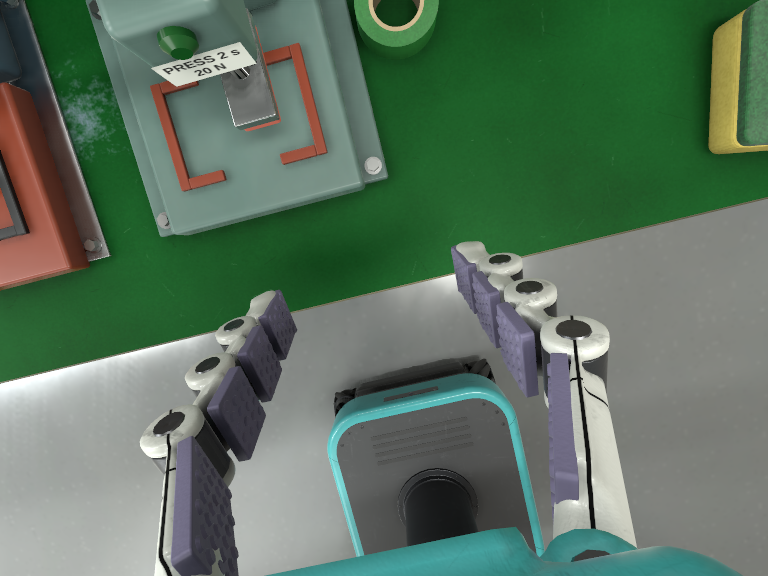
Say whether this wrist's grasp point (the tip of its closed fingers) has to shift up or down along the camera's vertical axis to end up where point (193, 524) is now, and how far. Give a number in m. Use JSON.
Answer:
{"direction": "down", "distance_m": 0.037}

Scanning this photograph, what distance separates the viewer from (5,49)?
282 mm

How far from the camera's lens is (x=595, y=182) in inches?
11.46

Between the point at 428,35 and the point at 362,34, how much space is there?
5.0 centimetres

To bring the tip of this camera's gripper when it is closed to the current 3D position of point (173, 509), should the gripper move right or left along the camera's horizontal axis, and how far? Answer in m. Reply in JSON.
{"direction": "left", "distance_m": 0.036}

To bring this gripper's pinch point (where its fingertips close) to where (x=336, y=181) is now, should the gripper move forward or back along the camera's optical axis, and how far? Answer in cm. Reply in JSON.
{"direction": "forward", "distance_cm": 12.7}

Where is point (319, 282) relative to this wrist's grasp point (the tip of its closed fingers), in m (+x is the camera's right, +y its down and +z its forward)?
(-0.051, -0.012, 0.160)

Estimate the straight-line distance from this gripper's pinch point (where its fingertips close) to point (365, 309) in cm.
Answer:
92.8

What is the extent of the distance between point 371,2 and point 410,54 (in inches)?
1.73

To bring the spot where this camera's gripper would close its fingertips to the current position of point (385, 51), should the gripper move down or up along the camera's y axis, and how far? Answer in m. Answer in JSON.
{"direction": "up", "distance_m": 0.188}

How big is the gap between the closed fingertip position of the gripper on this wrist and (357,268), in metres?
0.160

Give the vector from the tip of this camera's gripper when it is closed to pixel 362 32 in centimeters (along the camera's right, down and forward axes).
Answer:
(-1.1, -20.0, 12.1)

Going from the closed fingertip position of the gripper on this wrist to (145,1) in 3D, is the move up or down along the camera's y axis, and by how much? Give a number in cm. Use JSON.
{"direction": "up", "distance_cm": 10.8}

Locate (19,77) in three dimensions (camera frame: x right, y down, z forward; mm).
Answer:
(-299, -172, 293)

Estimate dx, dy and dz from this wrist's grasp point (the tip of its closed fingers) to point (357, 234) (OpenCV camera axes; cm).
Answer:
(-1.7, -5.2, 15.4)

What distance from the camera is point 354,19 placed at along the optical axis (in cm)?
28.2

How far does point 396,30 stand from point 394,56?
0.018 m

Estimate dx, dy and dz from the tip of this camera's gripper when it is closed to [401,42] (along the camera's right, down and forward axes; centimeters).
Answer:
(1.8, -18.9, 11.6)

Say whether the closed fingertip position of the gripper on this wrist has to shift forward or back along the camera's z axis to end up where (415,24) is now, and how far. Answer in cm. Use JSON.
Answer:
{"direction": "forward", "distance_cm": 11.4}

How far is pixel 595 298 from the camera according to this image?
1047 millimetres
